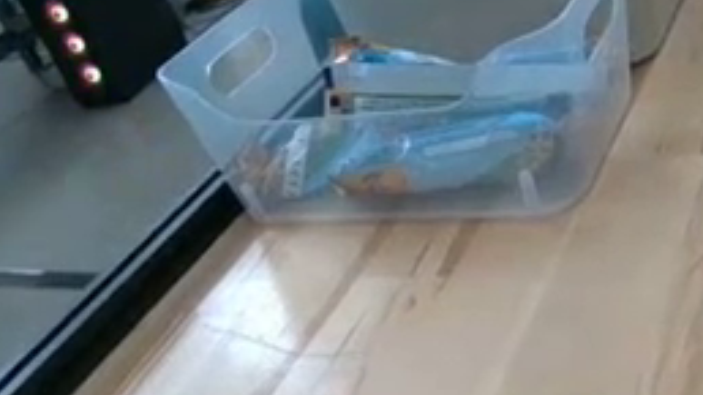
Question: Q: distance between pixel x=143, y=202 and pixel x=34, y=1, in inches?
Answer: 41.9 inches

Question: Q: distance between pixel x=72, y=325 and pixel x=478, y=232, in inches?
Answer: 7.1 inches

Question: Q: distance between pixel x=115, y=102 and pixel x=202, y=58, in inches?
Answer: 120.5 inches

Question: What distance separates pixel x=617, y=194 from the camera, in inches?
Answer: 14.5 inches

Question: how far past pixel x=478, y=232 is pixel x=202, y=58, depth-wise
Measure in inches.
Answer: 2.9 inches

Question: Determine whether pixel x=72, y=325 or pixel x=34, y=1 is closer to the camera.
Answer: Pixel x=72, y=325

Question: Between pixel x=143, y=202 and pixel x=115, y=102, which is further from where the shot was taken?
Answer: Pixel x=115, y=102

